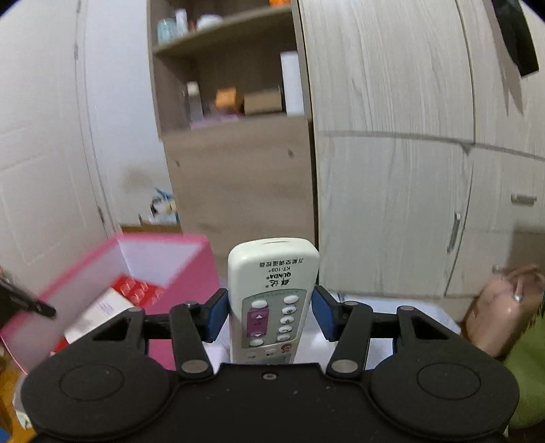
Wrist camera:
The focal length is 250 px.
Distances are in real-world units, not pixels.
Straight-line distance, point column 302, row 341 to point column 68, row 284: 35.2 centimeters.
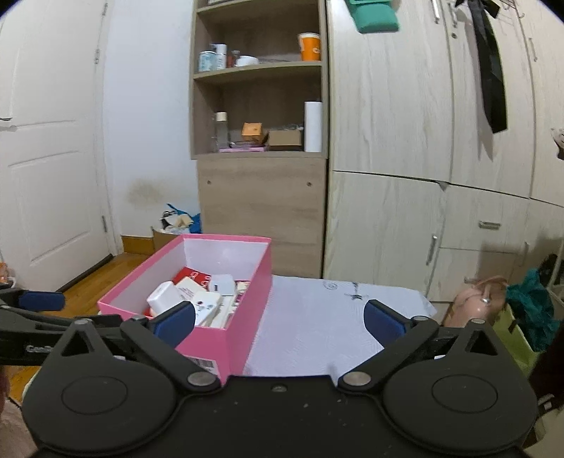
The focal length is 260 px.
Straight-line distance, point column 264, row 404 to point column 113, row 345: 5.9 centimeters.
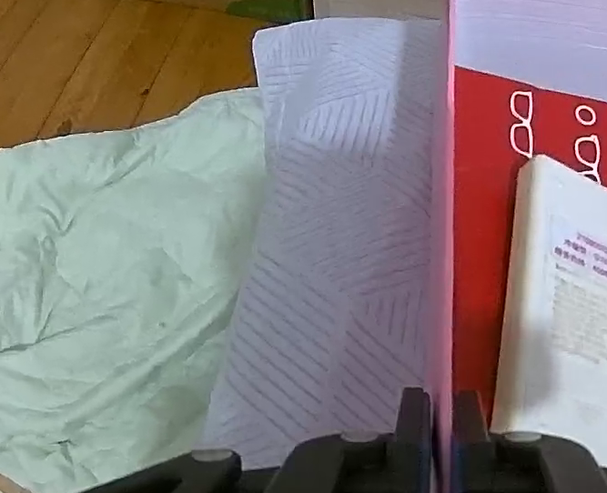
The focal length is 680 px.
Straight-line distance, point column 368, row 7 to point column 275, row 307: 54.9 centimeters.
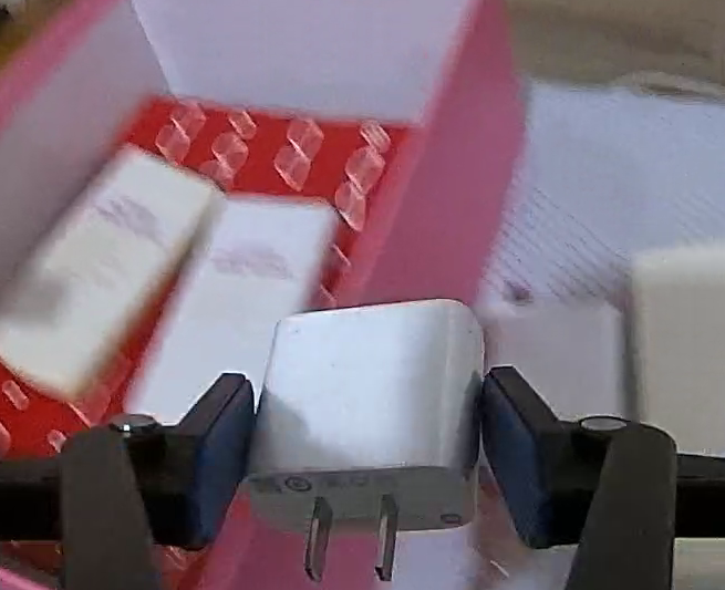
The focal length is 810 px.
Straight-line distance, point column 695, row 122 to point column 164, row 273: 26.2 centimeters.
